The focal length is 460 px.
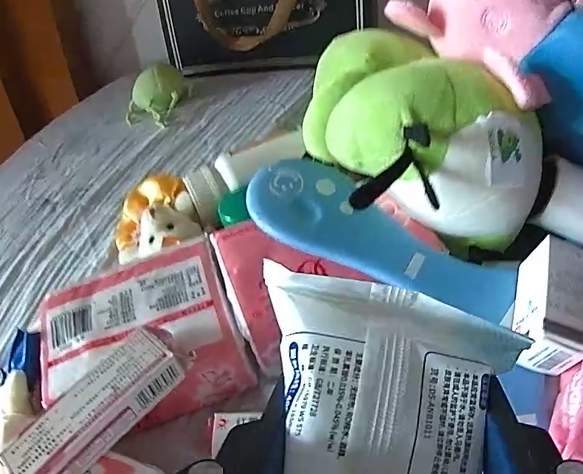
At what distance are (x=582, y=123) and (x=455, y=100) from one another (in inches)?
3.50

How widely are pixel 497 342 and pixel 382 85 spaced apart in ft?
0.484

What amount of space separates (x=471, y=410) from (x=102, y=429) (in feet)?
0.497

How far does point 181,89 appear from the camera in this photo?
1.737 ft

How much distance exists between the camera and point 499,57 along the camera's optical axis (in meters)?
0.203

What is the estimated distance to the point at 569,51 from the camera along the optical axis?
21.0 centimetres

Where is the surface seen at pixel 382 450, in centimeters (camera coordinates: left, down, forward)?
(-1.9, 4.9, 9.4)

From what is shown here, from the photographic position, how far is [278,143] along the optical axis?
1.094 feet

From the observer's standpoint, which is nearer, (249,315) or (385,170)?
(385,170)

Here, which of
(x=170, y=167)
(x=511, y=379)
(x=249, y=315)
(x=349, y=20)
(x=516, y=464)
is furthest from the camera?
(x=349, y=20)

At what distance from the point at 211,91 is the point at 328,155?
0.351 metres

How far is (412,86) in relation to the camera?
0.667 ft

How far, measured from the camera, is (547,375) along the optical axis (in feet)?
0.609

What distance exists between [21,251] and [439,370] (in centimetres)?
41.2

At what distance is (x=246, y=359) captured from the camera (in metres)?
0.225

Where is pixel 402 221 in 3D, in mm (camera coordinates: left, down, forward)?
(-60, -9, 242)

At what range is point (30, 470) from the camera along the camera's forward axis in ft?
0.494

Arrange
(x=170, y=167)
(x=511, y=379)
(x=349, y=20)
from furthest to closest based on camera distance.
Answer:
(x=349, y=20), (x=170, y=167), (x=511, y=379)

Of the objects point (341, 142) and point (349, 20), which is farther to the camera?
point (349, 20)

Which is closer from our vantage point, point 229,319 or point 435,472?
point 435,472

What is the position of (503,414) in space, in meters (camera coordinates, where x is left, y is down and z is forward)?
(-0.048, 0.041, 0.091)

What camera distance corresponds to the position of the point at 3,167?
1.746ft
